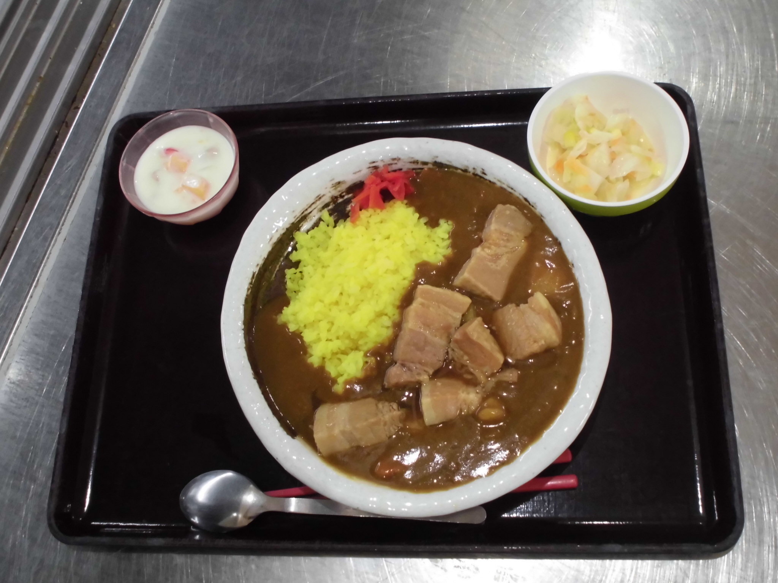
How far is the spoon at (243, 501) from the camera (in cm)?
52.1
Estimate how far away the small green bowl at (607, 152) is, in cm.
56.7
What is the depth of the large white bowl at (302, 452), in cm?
53.8
